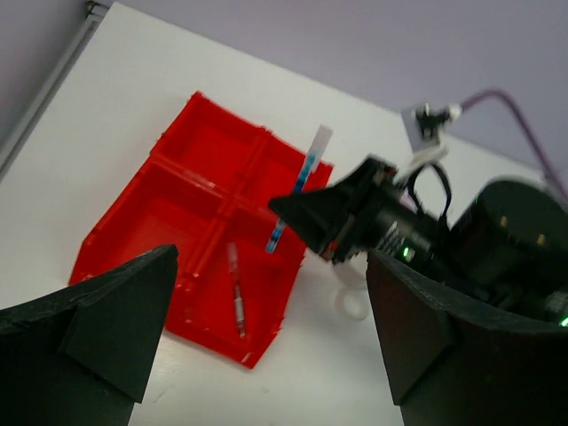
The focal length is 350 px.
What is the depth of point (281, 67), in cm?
73.5
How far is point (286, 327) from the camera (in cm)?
49.5
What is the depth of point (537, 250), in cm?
20.1
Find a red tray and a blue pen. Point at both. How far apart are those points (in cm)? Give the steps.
Red tray: at (204, 186), depth ≈ 45.9 cm
Blue pen: at (324, 133), depth ≈ 32.8 cm
Difference in the image plane ≈ 14.8 cm
Depth difference = 45.9 - 32.8 = 13.1 cm
Straight-line distance = sqrt(difference in the image plane^2 + depth difference^2) = sqrt(14.8^2 + 13.1^2) = 19.8 cm
